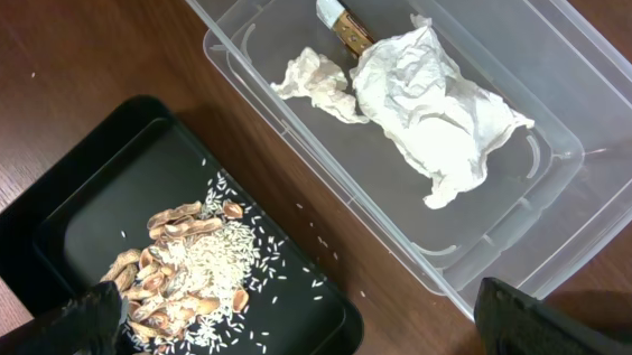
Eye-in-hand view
> Which of these two is further from the camera: pixel column 532, row 29, pixel column 172, row 89?
1) pixel column 172, row 89 2) pixel column 532, row 29
1) pixel column 172, row 89
> Pixel column 248, row 214 is how far from the camera?
1) 12.7 inches 2) 6.8 inches 3) 3.6 inches
1) 12.7 inches
> Is the gap between the camera and pixel column 53, row 179 smaller than 20 inches?
1) Yes 2) No
1) Yes
